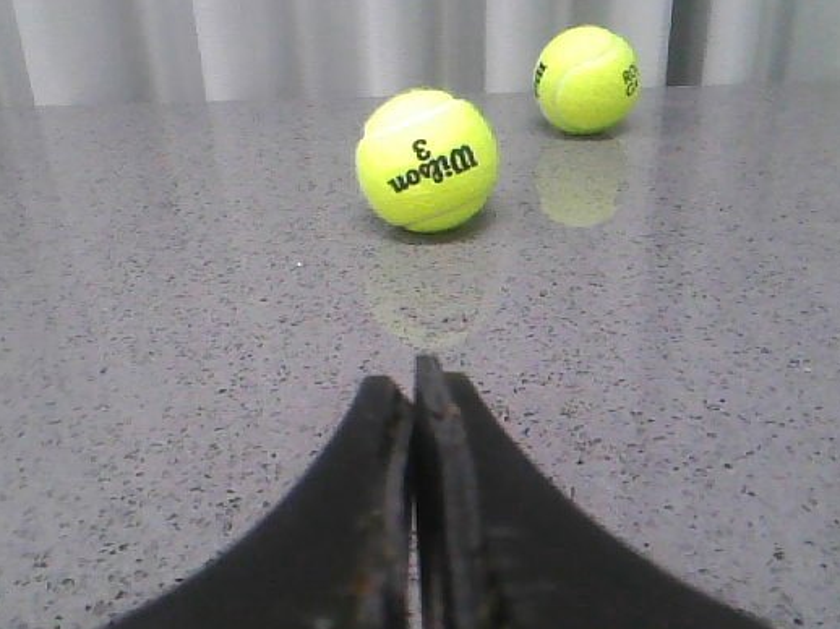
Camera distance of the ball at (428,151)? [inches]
13.9

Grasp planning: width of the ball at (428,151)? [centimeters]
6.5

